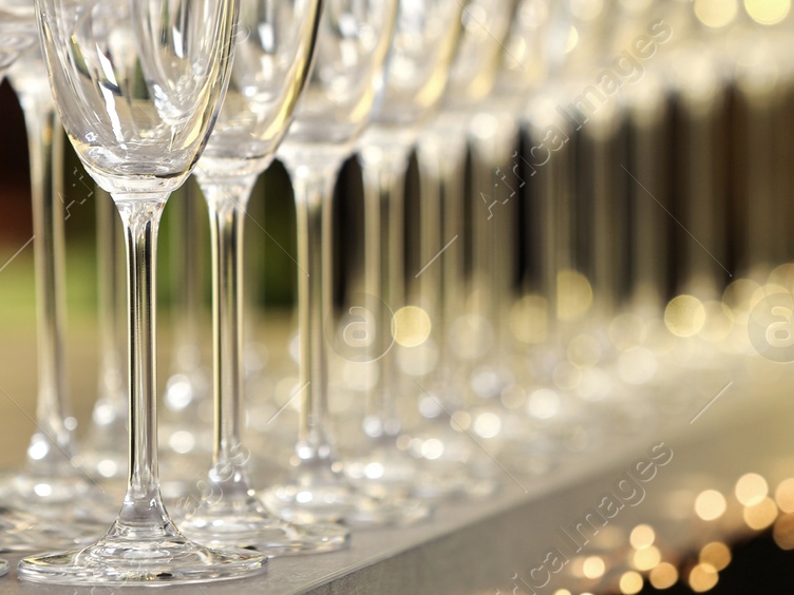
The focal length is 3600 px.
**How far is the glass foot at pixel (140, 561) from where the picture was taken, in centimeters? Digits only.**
91.3

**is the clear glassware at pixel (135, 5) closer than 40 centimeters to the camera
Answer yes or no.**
No

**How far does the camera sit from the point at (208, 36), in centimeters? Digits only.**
90.0

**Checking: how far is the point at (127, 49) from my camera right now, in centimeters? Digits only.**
89.6

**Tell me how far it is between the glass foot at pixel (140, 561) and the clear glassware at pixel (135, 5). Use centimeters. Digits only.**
14.2

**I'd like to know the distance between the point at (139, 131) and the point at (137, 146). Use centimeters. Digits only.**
0.4

